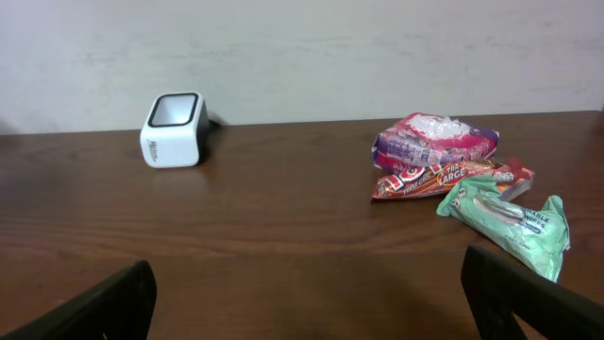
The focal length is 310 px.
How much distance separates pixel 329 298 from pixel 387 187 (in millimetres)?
151

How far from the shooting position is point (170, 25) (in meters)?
0.52

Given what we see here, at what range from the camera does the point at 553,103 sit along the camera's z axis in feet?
1.84

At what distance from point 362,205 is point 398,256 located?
85 millimetres

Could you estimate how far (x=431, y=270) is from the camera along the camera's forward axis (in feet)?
0.94

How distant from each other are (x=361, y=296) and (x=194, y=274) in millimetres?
162

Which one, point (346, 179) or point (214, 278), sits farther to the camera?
point (346, 179)

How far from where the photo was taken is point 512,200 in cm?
36.0

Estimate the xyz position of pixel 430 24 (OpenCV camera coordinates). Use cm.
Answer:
(21.7, -23.8, 50.1)

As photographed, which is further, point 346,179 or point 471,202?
point 346,179

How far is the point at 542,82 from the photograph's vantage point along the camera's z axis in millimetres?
543

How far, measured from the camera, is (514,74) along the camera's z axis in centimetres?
53.7

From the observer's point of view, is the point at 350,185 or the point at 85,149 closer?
the point at 350,185

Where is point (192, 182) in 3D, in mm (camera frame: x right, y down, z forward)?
(-156, 20, 445)

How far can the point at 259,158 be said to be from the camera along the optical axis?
492 mm

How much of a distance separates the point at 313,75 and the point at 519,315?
1.714ft

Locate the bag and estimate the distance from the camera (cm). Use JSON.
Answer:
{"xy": [436, 140], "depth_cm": 38.0}

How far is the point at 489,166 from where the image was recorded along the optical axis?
1.122 feet

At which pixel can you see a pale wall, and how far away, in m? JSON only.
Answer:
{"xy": [302, 57], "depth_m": 0.536}
